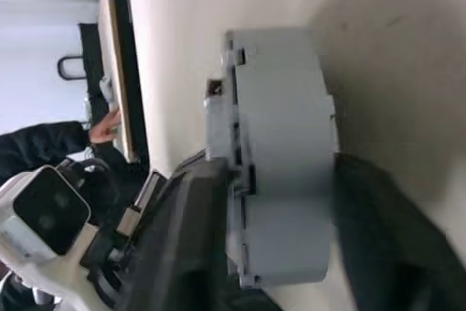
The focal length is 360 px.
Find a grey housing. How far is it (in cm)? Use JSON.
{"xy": [282, 156], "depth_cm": 8.9}
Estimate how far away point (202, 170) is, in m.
0.087
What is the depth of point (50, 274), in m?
0.184
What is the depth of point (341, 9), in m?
0.131
